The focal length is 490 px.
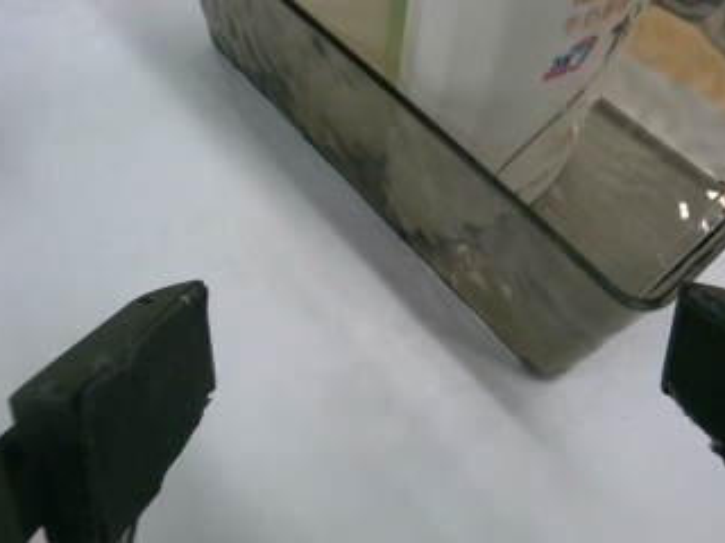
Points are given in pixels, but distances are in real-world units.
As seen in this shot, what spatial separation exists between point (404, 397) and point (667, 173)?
0.177 m

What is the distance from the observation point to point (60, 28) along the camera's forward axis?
11.41 inches

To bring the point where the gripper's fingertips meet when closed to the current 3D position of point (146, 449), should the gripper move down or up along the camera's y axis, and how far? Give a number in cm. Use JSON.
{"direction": "down", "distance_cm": 1.9}

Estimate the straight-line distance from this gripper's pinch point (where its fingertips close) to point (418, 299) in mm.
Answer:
97

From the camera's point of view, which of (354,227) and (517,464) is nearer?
(517,464)

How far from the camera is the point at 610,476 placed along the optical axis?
174 mm

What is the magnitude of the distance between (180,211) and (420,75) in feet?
0.430

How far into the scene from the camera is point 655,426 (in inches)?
7.18

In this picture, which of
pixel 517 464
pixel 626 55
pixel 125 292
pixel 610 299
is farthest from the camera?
pixel 626 55

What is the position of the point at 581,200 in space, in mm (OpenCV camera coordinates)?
(106, -35, 232)

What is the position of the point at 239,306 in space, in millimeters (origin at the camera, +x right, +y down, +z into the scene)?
(-51, 15, 208)

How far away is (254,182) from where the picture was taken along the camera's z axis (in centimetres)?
23.8

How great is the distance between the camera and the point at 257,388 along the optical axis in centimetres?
19.1

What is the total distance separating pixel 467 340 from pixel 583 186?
4.05 inches

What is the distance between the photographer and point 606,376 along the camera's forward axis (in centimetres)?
19.2

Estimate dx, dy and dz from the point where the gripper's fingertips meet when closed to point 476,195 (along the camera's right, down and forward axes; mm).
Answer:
(20, -30, 39)

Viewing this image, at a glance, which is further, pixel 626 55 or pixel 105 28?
pixel 105 28

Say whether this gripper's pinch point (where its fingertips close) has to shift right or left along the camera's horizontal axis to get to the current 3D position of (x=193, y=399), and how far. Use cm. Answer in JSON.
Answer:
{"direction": "left", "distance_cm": 4.4}

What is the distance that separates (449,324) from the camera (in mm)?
203

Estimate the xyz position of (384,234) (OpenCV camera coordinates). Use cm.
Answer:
(1.0, -1.7, 22.4)

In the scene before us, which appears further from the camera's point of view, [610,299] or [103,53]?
[103,53]

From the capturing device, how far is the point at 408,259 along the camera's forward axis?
21.7 centimetres

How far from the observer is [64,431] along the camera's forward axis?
0.059 meters

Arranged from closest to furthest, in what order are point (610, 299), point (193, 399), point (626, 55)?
point (193, 399) < point (610, 299) < point (626, 55)

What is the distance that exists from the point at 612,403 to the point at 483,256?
8.2cm

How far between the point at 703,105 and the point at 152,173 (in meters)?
0.265

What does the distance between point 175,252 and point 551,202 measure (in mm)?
174
